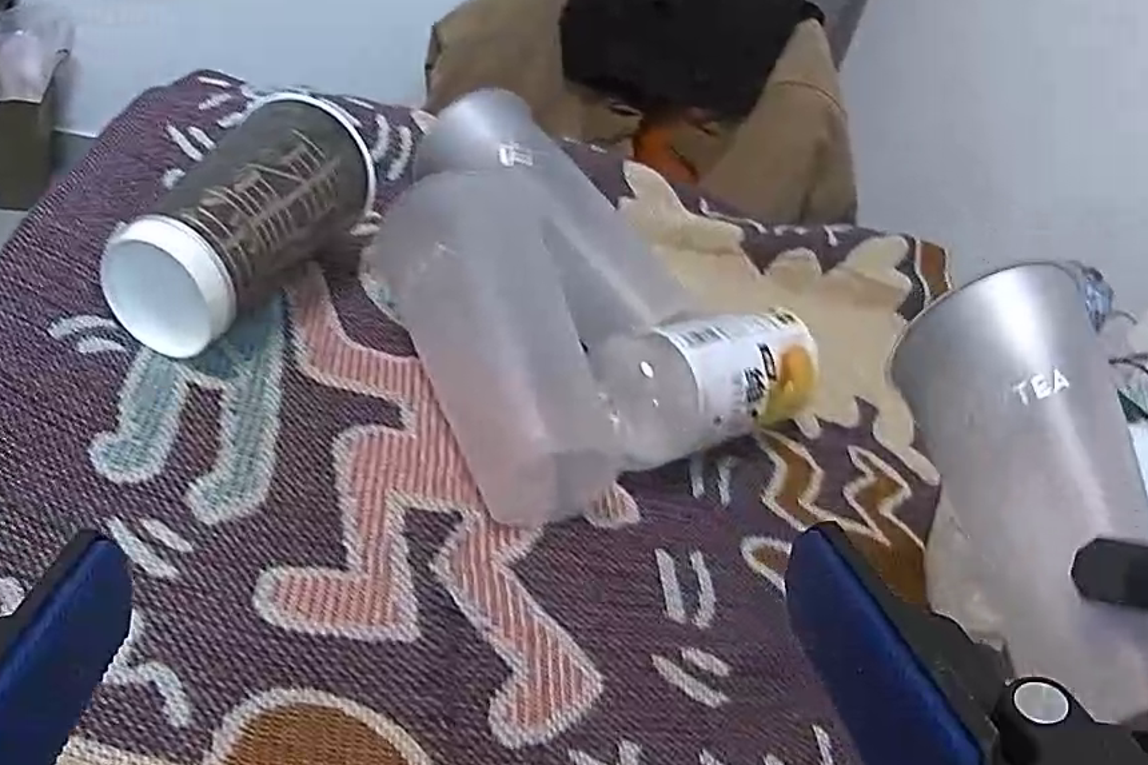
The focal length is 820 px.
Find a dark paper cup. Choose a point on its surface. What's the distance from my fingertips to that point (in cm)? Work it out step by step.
Where the fingertips would meet: pixel (453, 518), depth ≈ 13.1 cm
Dark paper cup: pixel (280, 186), depth ≈ 36.9 cm
Ahead = object depth - fingertip depth = 36.9 - 13.1 = 23.8 cm
Right of the fingertips ≈ -8.0 cm
Down from the fingertips ≈ -8.9 cm
Total distance = sqrt(ahead^2 + right^2 + down^2) = sqrt(23.8^2 + (-8.0)^2 + (-8.9)^2) = 26.6 cm
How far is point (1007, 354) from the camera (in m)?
0.216
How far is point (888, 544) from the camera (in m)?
0.371
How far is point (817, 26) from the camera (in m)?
0.962
